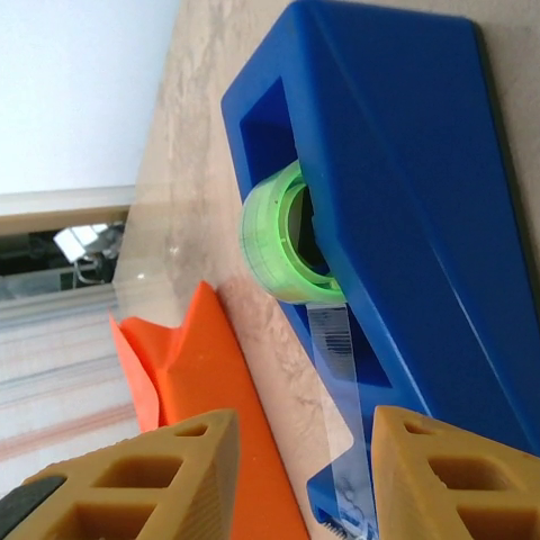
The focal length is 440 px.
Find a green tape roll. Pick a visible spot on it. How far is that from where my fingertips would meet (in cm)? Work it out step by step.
Where the fingertips would meet: at (307, 427), depth ~ 9.4 cm
Green tape roll: at (276, 203), depth ~ 11.1 cm
Ahead = object depth - fingertip depth = 11.1 - 9.4 = 1.7 cm
Right of the fingertips ~ -0.8 cm
Down from the fingertips ~ -5.0 cm
Total distance = sqrt(ahead**2 + right**2 + down**2) = sqrt(1.7**2 + (-0.8)**2 + (-5.0)**2) = 5.3 cm
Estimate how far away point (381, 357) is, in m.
0.115
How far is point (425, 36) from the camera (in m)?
0.120
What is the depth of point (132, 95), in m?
0.498
